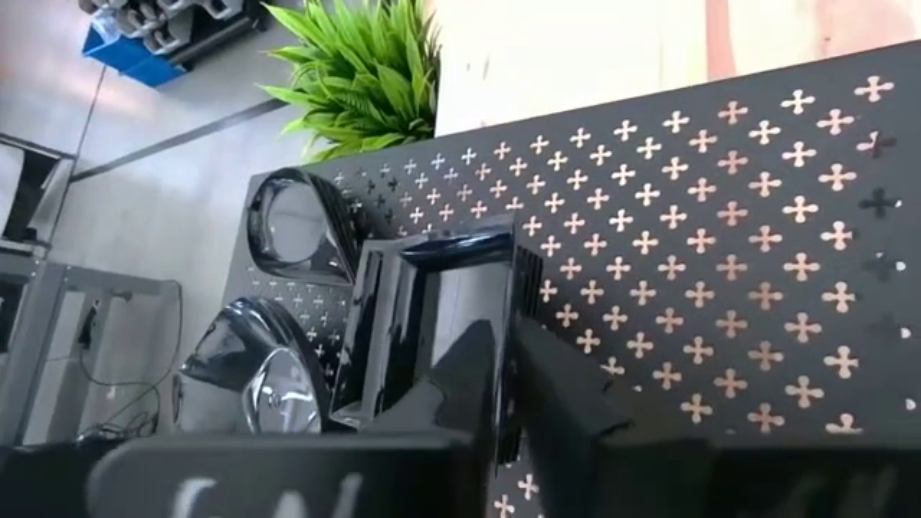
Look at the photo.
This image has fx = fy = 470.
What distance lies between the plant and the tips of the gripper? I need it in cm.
22.1
